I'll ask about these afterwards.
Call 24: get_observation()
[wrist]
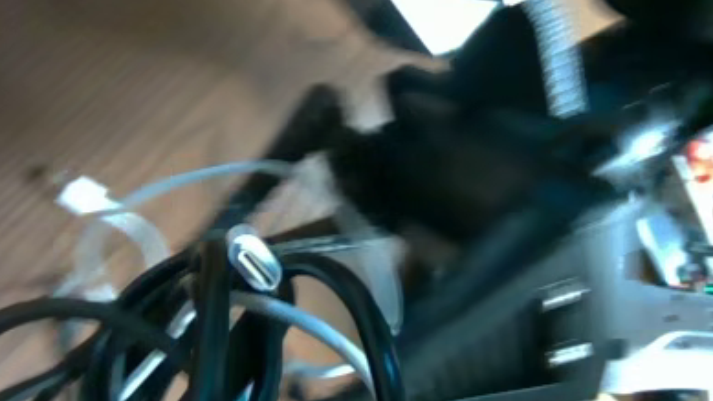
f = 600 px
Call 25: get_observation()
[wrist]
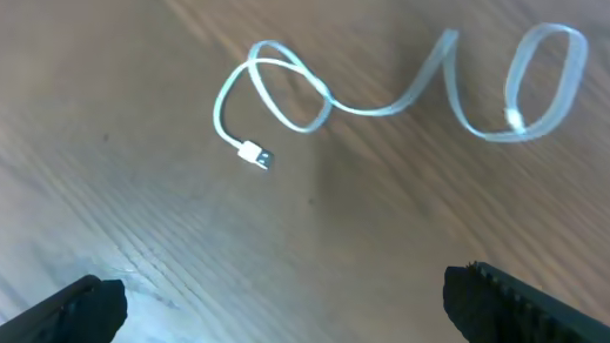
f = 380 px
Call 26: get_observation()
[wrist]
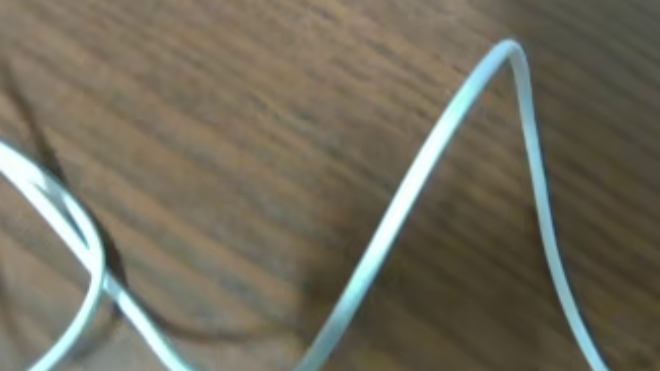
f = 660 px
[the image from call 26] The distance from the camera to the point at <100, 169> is 6.6 inches.
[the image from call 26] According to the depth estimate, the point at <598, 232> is 6.5 inches from the camera.
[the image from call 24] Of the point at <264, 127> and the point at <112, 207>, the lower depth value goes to the point at <112, 207>.
